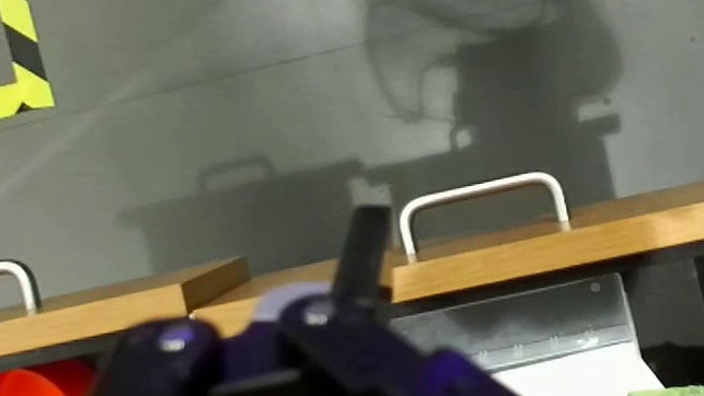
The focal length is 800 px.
Give me the depth of point 520,68.
(1) 1.22m
(2) 1.99m
Answer: 1
Give me the range from the camera to point 400,301.
(1) 0.69m
(2) 0.46m
Answer: 2
Depth to point 495,108, please.
(1) 1.23m
(2) 2.39m
(3) 4.64m
Answer: 1
What is the true 3D distance from point 495,108 to point 520,68?
(1) 0.07m
(2) 0.04m
(3) 0.13m
(4) 0.02m
Answer: 1
How far from the camera would you say point 397,12 is?
(1) 1.25m
(2) 0.59m
Answer: 1
Give the 3D distance separating point 352,77 and point 397,12.
(1) 0.06m
(2) 0.58m
(3) 0.13m
(4) 0.27m
Answer: 3
What's the z-distance of point 557,125 from the camera?
(1) 0.29m
(2) 0.76m
(3) 1.22m
(4) 0.47m
Answer: 3
Is point 352,77 at less than 0.8m from the camera?
(1) No
(2) Yes
Answer: 1
